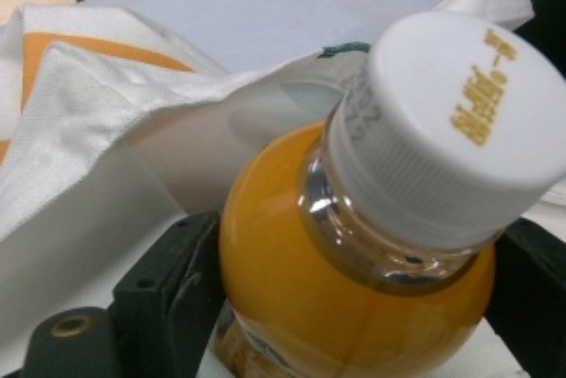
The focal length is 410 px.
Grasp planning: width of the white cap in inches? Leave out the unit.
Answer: 0.8
